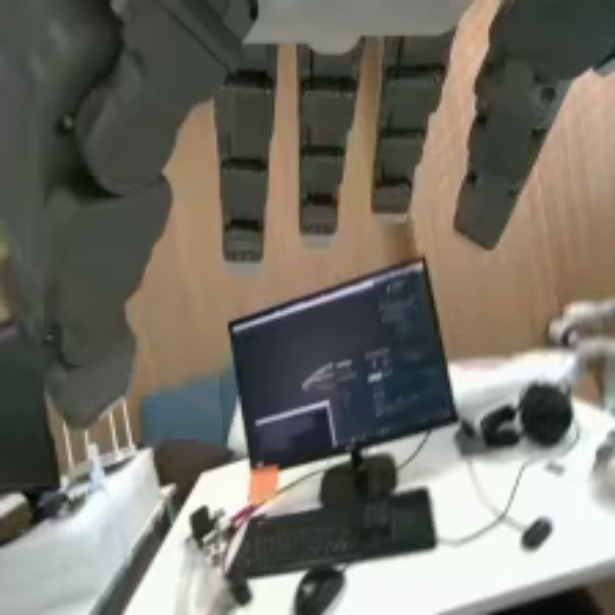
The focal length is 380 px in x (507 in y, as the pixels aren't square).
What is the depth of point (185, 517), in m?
1.100
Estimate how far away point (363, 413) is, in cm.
96.0
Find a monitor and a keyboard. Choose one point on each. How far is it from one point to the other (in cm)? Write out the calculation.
Monitor: pixel (361, 363), depth ≈ 96.8 cm
Keyboard: pixel (399, 523), depth ≈ 78.3 cm
Difference across the image ≈ 23.7 cm
Depth difference = 96.8 − 78.3 = 18.5 cm
Distance = √(difference across the image² + depth difference²) = √(23.7² + 18.5²) = 30.1 cm
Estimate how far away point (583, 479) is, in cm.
76.3
